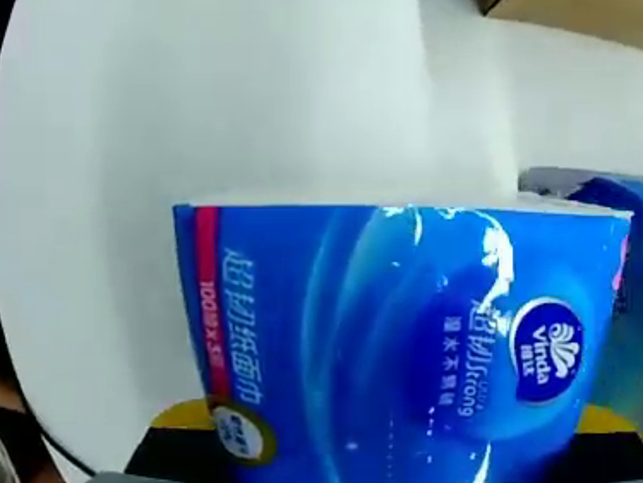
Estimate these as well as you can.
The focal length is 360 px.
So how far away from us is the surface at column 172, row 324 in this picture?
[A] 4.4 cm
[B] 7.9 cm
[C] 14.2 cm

[C] 14.2 cm

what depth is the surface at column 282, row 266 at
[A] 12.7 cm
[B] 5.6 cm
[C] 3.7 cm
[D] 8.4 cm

[B] 5.6 cm

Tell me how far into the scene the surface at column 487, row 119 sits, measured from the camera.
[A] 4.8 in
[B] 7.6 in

[A] 4.8 in

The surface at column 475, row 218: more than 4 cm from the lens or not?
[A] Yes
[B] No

[A] Yes

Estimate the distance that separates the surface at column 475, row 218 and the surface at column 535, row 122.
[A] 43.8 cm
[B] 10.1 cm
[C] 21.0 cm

[B] 10.1 cm

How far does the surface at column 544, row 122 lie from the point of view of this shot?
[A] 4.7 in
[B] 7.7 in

[A] 4.7 in

